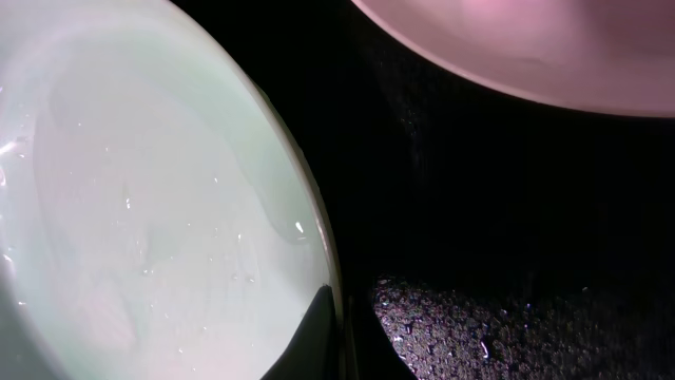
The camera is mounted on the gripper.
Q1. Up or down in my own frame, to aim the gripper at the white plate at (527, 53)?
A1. up

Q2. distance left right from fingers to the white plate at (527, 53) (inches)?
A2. 2.0 inches right

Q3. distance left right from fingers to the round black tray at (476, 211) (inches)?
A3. 1.6 inches right

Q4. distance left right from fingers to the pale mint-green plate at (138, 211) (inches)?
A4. 3.0 inches left

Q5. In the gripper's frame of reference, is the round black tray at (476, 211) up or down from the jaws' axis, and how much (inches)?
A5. 0.9 inches up

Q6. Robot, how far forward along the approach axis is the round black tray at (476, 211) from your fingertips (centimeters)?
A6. approximately 1.7 centimeters

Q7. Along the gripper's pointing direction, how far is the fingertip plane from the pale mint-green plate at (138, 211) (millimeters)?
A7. approximately 46 millimeters

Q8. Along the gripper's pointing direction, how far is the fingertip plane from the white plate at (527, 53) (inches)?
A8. approximately 0.9 inches

